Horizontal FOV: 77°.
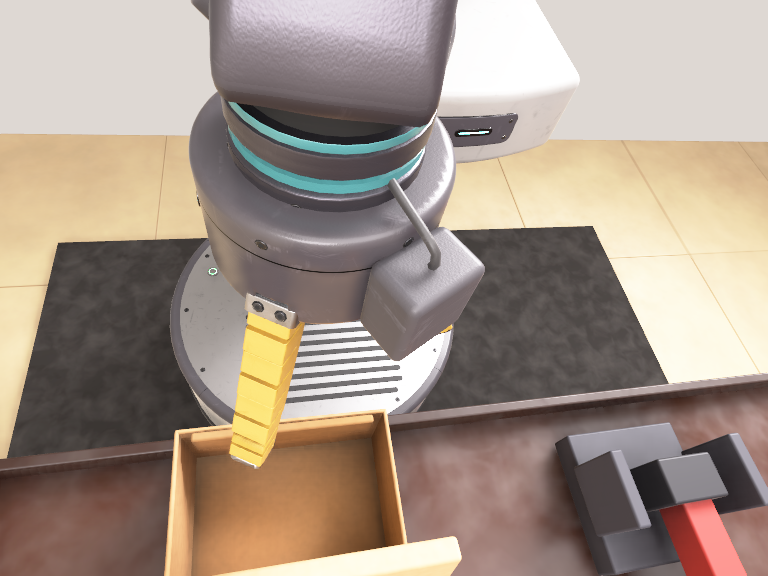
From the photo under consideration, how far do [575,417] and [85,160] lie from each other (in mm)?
1528

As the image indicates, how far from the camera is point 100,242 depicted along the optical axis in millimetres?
1261

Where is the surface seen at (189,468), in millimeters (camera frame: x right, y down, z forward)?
(-136, 126, 335)

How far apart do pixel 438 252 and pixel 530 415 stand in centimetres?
33.2

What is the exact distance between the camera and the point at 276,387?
0.194 meters

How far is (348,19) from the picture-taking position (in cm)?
10.1

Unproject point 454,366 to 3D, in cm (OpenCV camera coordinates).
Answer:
(17.9, 19.9, 122.2)

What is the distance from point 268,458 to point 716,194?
198.6 cm

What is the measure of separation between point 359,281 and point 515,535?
1.021 ft

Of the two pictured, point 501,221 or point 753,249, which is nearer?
point 501,221

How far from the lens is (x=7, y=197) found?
1.313 meters

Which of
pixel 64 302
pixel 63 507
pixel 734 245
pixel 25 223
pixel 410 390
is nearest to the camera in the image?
pixel 63 507

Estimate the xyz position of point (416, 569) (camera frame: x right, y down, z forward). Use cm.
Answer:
(1.3, 11.4, 19.5)

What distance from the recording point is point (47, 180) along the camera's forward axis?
1.363 meters

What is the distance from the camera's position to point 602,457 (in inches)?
13.54

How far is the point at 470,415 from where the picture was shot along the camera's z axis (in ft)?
1.306

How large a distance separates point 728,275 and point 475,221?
2.783 feet

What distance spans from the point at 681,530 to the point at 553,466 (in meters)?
0.098

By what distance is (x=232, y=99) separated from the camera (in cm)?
11.1

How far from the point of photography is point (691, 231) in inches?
64.96

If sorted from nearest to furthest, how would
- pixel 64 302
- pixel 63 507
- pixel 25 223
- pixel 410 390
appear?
1. pixel 63 507
2. pixel 410 390
3. pixel 64 302
4. pixel 25 223

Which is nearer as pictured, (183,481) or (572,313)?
(183,481)

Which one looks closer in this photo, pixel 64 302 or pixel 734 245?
pixel 64 302
